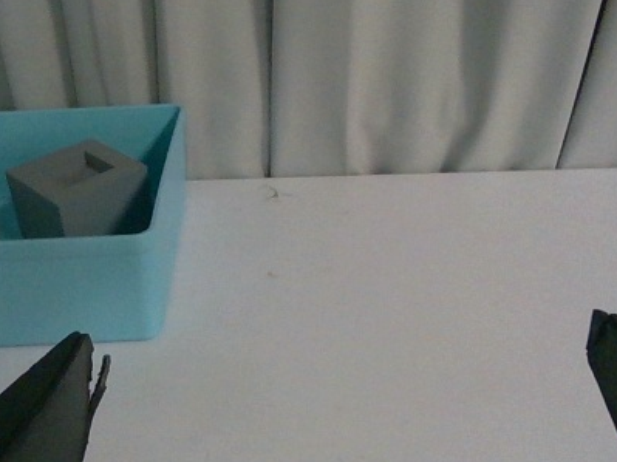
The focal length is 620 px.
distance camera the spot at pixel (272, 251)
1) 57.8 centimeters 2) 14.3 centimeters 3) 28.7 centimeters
1) 57.8 centimeters

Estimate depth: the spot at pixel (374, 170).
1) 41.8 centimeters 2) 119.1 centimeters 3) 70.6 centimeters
3) 70.6 centimeters

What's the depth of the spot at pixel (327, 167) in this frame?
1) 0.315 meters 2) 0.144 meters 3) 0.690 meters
3) 0.690 meters

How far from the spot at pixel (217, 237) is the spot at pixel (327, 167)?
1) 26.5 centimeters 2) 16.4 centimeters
2) 16.4 centimeters

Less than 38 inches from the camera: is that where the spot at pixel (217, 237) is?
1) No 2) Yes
2) Yes

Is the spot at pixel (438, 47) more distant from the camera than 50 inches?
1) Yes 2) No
2) No

